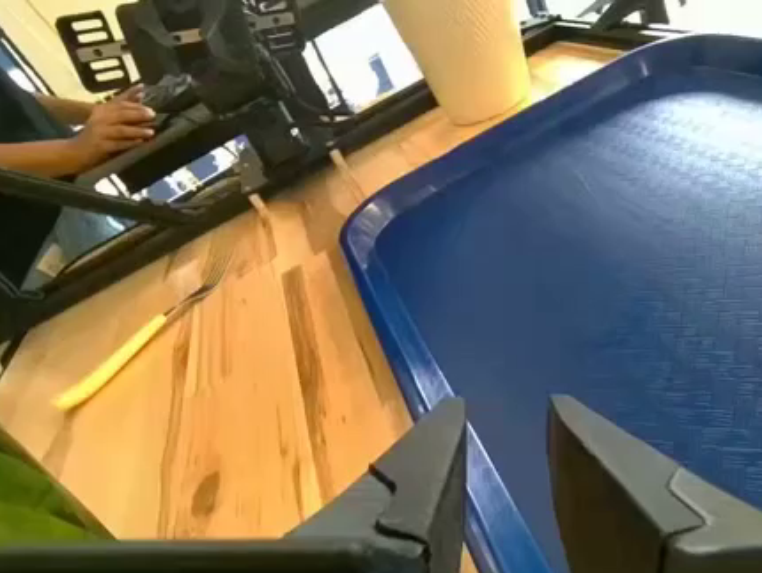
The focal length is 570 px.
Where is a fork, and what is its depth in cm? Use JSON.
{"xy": [217, 265], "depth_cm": 58.6}
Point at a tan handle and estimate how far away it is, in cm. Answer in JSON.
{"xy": [89, 384], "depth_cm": 47.3}
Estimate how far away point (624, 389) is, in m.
0.26
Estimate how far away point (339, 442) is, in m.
0.31
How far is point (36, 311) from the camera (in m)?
0.67
